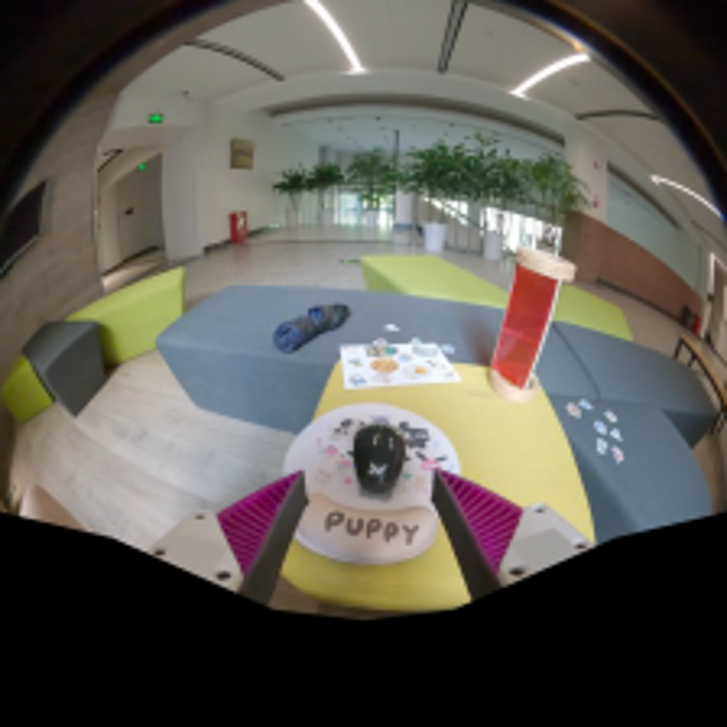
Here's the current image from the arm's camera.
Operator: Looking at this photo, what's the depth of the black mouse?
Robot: Depth: 31.2 centimetres.
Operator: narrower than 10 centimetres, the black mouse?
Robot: yes
